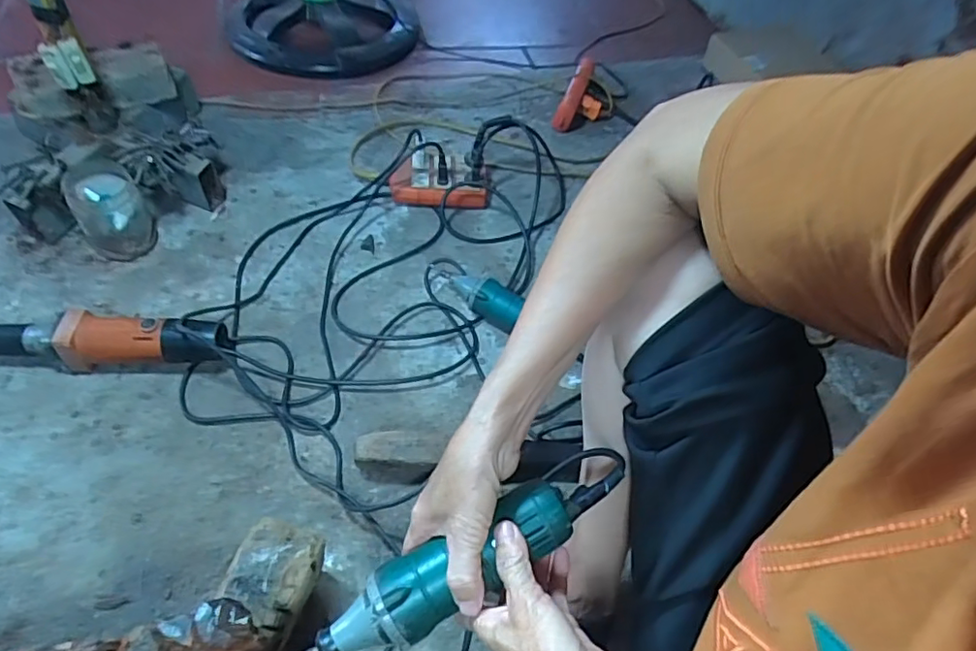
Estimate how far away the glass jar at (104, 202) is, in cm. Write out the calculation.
Opposite edges: (84, 160), (137, 258)
True span ≈ 17.4 cm
Span in pixels = sqrt((137 - 84)^2 + (258 - 160)^2) = 111 px
Focal length ≈ 580 px
Distance = focal length * true span / span in pixels = 580 * 17.4 / 111 = 90.9 cm
